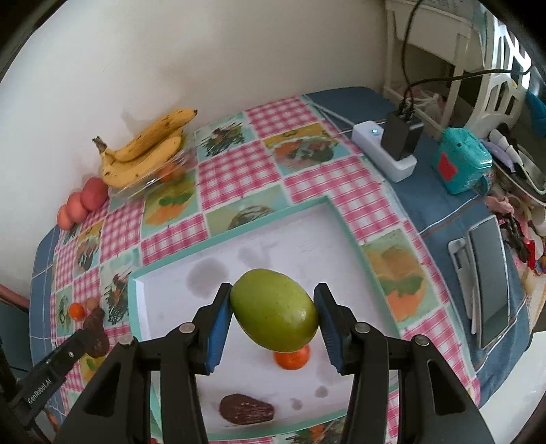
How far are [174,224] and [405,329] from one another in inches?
13.19

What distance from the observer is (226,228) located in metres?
0.272

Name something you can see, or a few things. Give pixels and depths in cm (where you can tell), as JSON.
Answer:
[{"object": "green mango", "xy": [275, 310], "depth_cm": 9.2}, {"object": "white power strip", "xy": [375, 150], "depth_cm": 26.8}, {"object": "phone", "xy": [488, 280]}, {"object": "teal box", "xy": [460, 163]}]

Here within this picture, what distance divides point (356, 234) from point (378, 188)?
78mm

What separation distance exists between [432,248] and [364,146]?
185mm

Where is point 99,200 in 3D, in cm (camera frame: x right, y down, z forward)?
(-39.7, -7.9, 35.7)

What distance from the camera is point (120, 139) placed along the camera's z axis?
0.353m

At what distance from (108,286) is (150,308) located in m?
0.120

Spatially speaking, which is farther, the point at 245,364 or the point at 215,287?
the point at 215,287

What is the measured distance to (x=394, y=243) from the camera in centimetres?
22.6

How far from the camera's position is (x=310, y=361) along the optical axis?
187mm

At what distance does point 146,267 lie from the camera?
0.794 ft

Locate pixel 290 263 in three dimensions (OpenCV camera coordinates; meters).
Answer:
(0.021, 0.033, 0.238)

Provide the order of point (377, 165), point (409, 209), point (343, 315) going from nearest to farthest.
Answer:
point (343, 315)
point (409, 209)
point (377, 165)

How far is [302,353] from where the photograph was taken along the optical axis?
170 mm

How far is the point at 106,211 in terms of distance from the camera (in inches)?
14.26

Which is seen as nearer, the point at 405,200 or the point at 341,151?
the point at 405,200

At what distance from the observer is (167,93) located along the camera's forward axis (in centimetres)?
31.6
